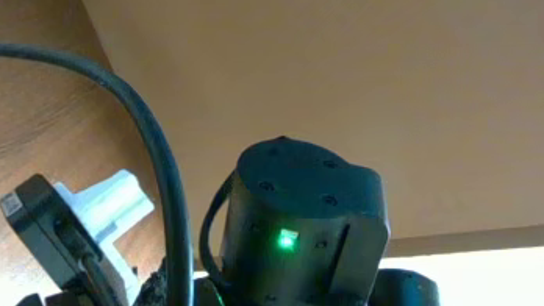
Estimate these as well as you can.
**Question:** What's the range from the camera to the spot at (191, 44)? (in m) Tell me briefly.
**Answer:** The z-distance from the camera to the spot at (191, 44) is 0.828m.

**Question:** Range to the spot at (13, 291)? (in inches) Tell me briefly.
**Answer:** Seen from the camera, the spot at (13, 291) lies at a depth of 22.3in.

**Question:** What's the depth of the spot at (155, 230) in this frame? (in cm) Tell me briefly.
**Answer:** The z-distance from the camera to the spot at (155, 230) is 89.4cm.

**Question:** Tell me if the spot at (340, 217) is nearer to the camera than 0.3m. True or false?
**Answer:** True.

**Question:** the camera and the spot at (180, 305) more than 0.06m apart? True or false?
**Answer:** True.

